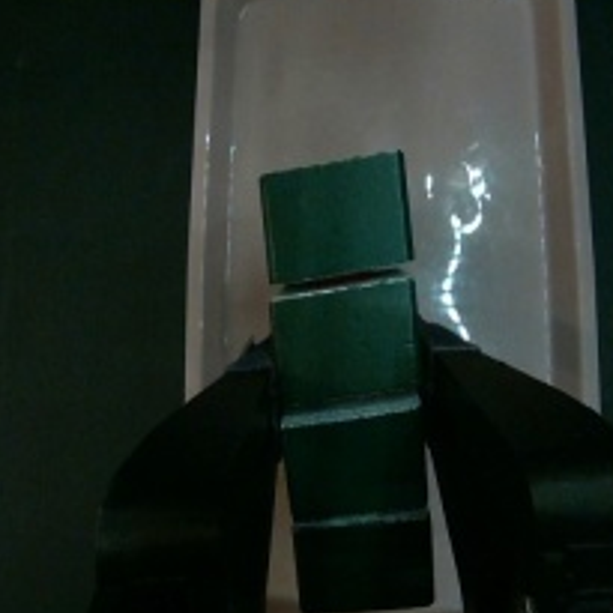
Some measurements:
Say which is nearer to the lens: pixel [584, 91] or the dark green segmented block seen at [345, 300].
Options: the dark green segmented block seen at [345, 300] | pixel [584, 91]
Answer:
the dark green segmented block seen at [345, 300]
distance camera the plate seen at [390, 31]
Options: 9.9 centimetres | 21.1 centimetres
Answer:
21.1 centimetres
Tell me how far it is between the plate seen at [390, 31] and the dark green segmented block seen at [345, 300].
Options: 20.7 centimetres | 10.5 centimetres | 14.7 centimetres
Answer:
14.7 centimetres
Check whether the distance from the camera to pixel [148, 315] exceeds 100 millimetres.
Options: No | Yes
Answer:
Yes
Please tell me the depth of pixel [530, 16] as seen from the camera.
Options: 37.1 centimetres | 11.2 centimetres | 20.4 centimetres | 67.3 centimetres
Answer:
20.4 centimetres
